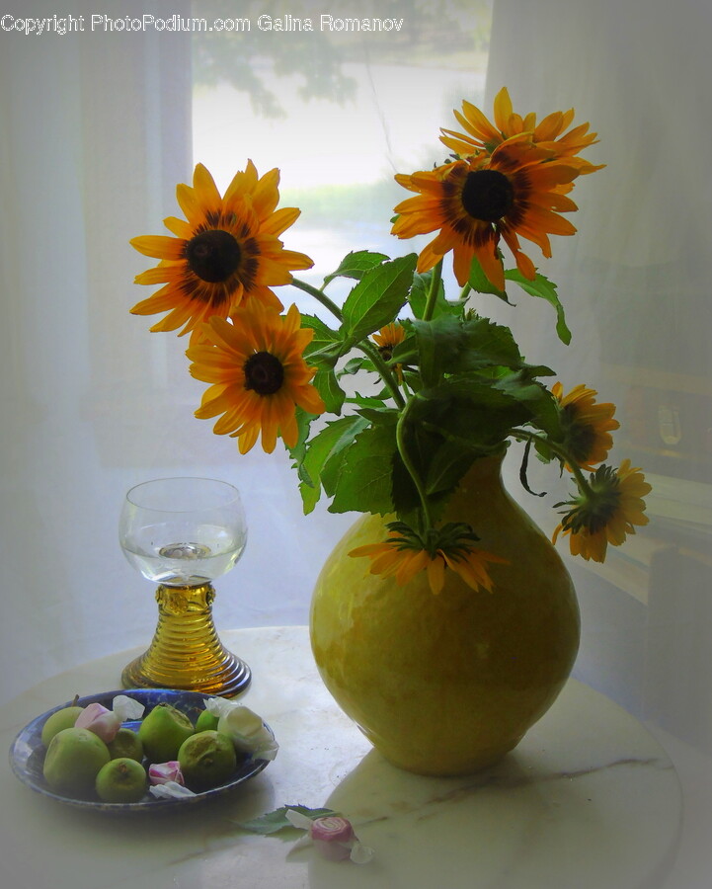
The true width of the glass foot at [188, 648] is 8.4cm.
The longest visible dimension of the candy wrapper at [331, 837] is 5.5cm.
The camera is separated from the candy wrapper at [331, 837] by 86.8cm.
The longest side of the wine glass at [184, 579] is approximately 15.0cm.
